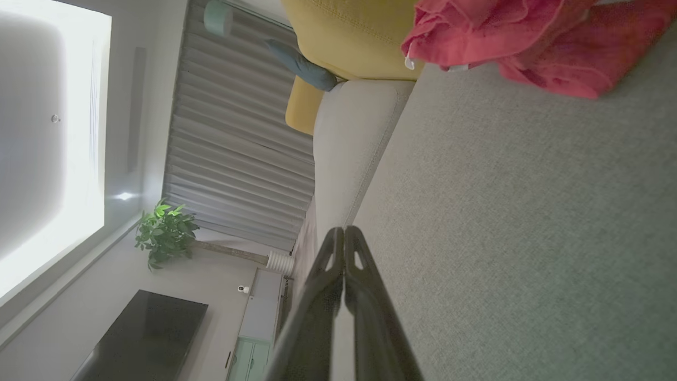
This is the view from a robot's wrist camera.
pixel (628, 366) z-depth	0.10 m
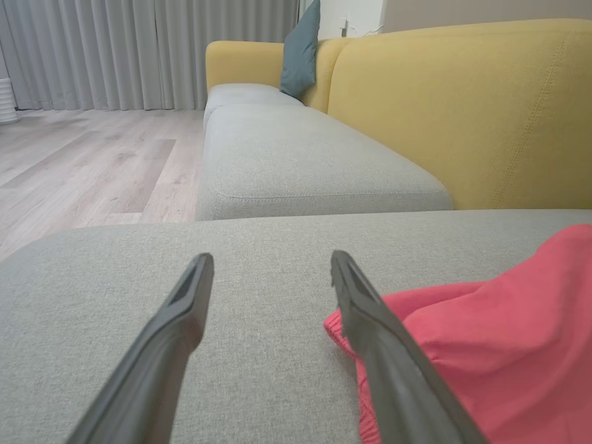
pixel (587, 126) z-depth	0.60 m
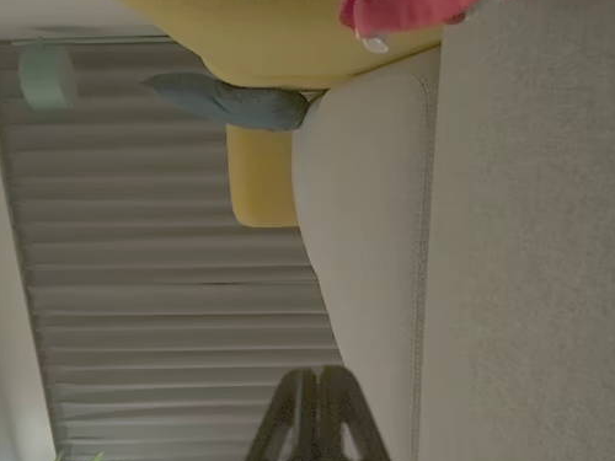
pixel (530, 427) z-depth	0.24 m
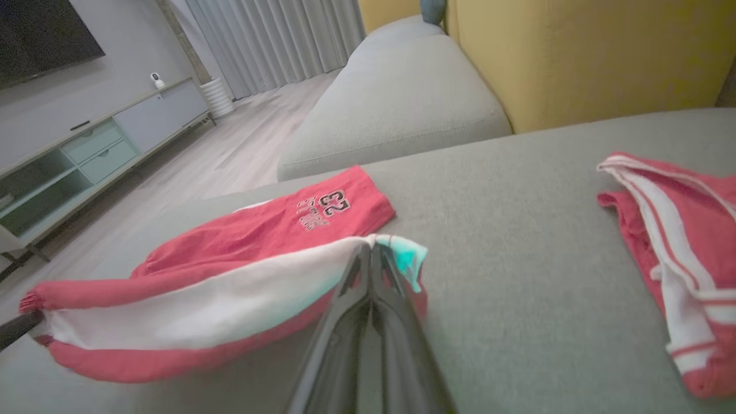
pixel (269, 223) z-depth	0.35 m
